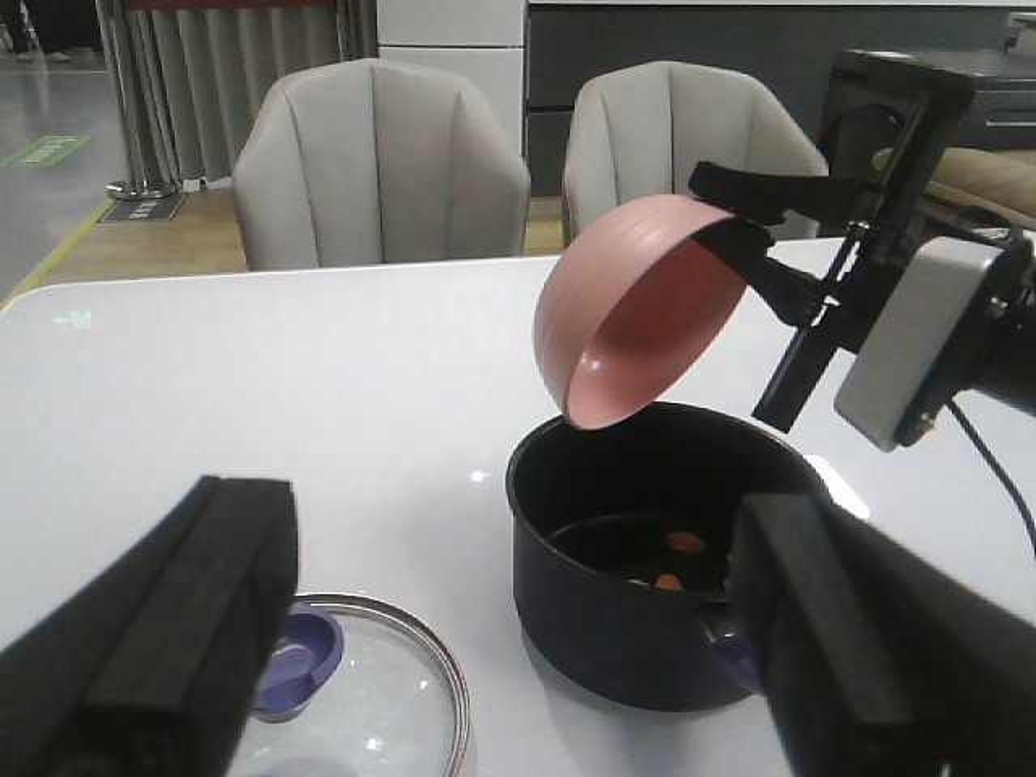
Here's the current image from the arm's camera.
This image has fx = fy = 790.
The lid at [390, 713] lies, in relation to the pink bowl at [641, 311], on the left side of it in the image.
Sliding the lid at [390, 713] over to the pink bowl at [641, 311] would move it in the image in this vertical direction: up.
